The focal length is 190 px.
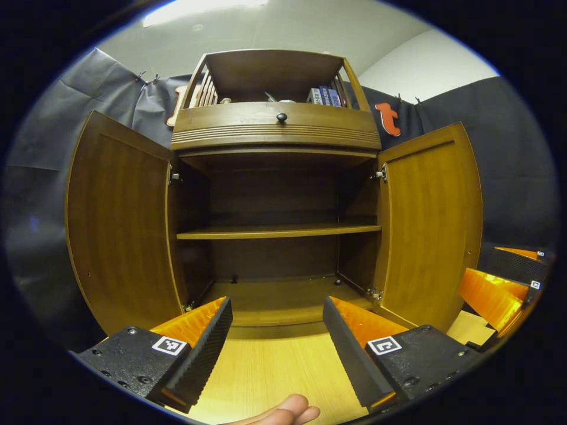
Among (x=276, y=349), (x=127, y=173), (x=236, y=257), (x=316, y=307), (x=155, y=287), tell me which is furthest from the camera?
(x=236, y=257)

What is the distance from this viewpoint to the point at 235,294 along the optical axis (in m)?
0.615

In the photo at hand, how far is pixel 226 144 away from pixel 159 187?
0.582ft

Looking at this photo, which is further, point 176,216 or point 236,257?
point 236,257

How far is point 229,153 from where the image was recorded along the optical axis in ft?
1.283

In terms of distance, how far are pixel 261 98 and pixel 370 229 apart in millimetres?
788

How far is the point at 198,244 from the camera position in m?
0.563

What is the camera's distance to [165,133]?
0.707m

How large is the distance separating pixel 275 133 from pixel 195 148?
184 mm

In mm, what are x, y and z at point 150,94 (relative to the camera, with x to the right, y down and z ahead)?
(-711, -733, 626)

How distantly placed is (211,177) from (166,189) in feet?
1.275

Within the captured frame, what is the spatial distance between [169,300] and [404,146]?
639 millimetres

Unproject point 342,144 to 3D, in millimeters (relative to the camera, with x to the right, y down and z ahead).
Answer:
(139, -180, 403)

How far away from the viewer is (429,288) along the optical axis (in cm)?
25.3

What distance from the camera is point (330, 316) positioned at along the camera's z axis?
0.119 metres

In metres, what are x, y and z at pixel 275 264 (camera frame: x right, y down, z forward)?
(-0.033, 0.245, 0.762)

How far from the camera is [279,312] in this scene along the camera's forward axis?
485mm

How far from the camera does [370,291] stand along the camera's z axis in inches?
18.50

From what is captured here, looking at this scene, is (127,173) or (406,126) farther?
(406,126)

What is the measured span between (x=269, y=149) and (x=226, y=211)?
0.437 m

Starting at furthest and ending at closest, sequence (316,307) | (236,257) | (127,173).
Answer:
(236,257) > (316,307) > (127,173)

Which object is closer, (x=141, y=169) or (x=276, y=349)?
(x=141, y=169)

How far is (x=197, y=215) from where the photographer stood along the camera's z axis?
0.566 meters
